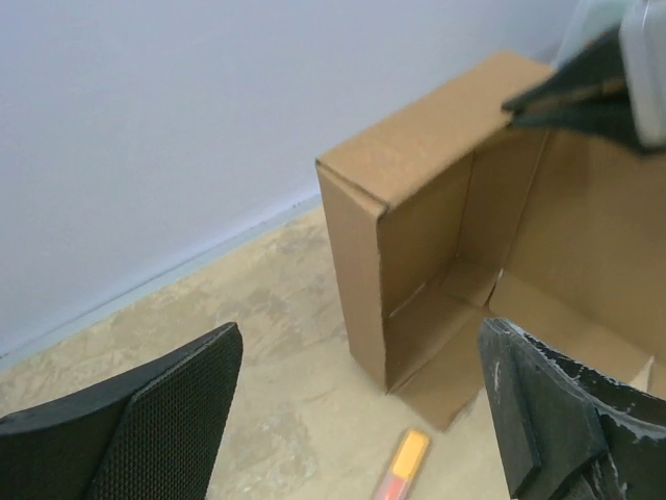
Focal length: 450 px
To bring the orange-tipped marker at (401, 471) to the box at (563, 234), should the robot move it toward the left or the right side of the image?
right

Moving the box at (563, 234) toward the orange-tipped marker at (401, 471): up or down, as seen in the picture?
down

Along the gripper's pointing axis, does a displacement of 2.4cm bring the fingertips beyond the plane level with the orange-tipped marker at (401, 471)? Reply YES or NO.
NO

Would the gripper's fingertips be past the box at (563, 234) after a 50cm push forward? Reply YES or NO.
YES

